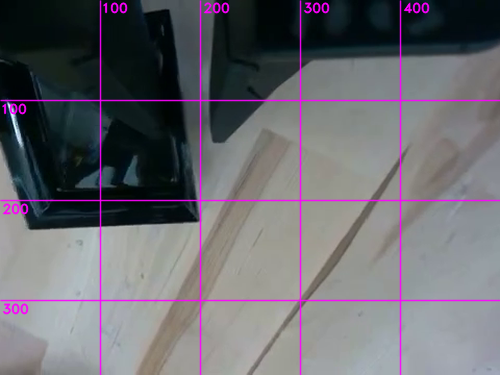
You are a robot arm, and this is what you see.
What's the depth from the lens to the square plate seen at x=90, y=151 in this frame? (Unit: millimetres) 105 mm
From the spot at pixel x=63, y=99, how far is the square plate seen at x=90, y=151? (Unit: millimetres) 18 mm
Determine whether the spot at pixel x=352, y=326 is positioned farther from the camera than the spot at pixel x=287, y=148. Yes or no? Yes
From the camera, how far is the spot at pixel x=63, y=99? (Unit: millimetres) 99 mm
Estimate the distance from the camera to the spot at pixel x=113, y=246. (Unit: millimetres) 130 mm
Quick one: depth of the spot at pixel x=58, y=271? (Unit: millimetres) 136 mm
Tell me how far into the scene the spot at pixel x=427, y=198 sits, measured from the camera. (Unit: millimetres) 118 mm
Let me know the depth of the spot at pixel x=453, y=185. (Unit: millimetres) 116 mm
